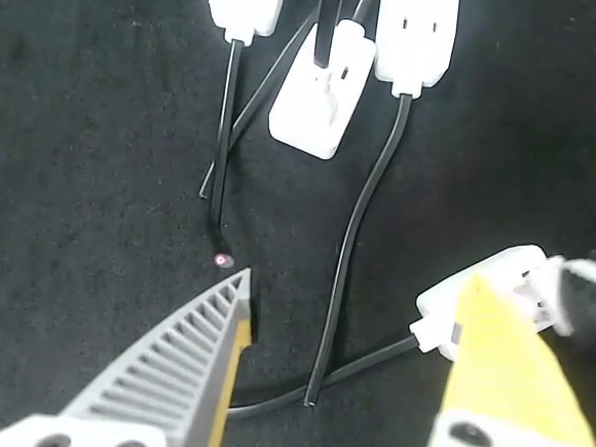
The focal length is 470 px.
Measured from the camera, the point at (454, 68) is 204 millimeters away.
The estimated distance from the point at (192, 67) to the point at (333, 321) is 124 millimeters.
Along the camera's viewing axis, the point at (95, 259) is 192 millimeters out.
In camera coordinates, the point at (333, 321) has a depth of 192 millimeters.
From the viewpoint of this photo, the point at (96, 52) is 200 millimeters away.
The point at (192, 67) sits 201 millimeters from the camera.
